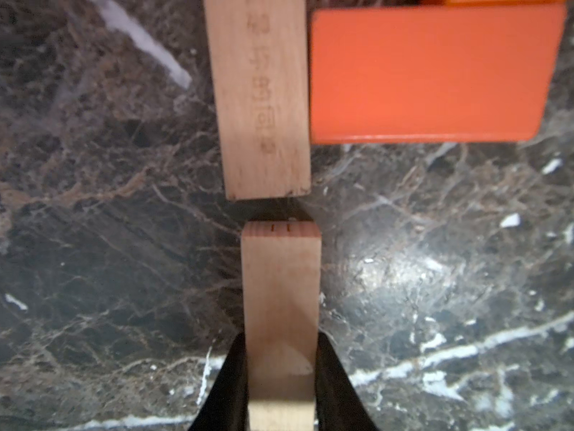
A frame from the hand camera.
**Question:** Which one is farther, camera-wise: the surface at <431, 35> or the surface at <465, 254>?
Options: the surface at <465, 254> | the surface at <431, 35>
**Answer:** the surface at <465, 254>

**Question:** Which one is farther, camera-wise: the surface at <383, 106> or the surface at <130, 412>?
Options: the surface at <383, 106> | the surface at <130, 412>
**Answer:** the surface at <130, 412>

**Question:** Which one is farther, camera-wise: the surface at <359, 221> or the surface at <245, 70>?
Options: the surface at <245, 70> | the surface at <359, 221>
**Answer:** the surface at <359, 221>

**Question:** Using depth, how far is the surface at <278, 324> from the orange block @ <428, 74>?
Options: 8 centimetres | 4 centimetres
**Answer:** 8 centimetres

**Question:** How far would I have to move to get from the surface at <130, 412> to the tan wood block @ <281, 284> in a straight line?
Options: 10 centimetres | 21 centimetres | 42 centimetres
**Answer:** 10 centimetres

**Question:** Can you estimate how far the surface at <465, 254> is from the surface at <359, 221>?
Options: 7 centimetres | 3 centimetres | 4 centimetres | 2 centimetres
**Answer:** 4 centimetres

